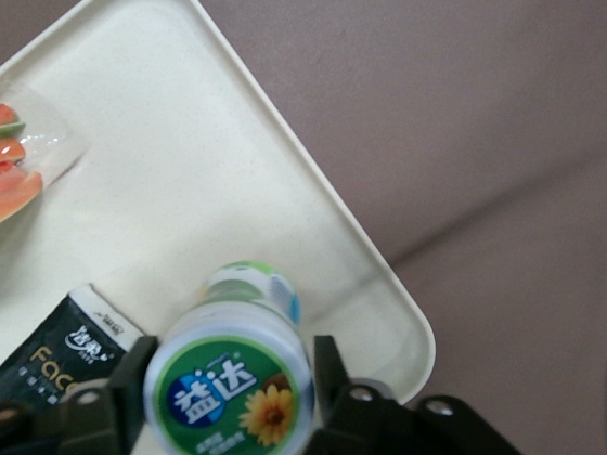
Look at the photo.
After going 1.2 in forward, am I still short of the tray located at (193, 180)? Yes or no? yes
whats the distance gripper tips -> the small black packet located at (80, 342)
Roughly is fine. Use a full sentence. The small black packet located at (80, 342) sits 10 cm from the gripper's fingertips.
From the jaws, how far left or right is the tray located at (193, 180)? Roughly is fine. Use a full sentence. Lining my fingers up with the tray located at (193, 180) takes a sideways move of 3 cm to the left.
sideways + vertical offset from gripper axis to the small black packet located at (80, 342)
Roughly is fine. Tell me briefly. It's 8 cm to the left and 2 cm down.
